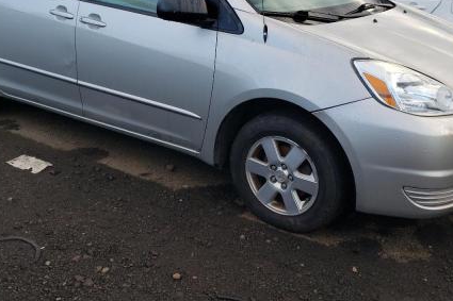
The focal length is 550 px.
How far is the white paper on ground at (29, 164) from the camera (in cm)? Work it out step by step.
Edges: (6, 161), (51, 165)
Real size ~ 34.3 cm
Size in the image = sqrt((51 - 6)**2 + (165 - 161)**2) = 45 px
Depth = focal length * real size / size in the image = 550 * 34.3 / 45 = 419.2 cm
